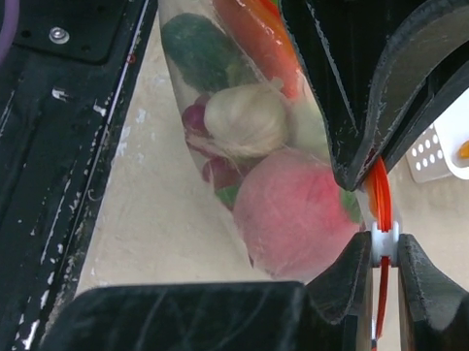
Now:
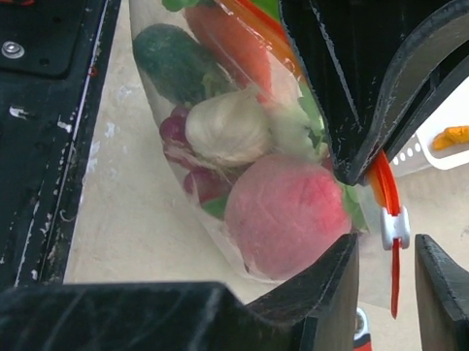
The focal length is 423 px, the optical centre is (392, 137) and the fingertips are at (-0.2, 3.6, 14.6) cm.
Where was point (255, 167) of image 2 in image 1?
[267, 161]
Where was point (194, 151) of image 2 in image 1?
[210, 140]
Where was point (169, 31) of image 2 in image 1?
[195, 20]
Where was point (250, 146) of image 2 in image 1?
[263, 139]
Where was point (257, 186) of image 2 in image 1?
[266, 180]
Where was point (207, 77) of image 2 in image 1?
[231, 67]
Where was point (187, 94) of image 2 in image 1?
[206, 83]
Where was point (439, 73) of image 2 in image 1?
[438, 79]
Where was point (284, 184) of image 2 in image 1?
[292, 180]
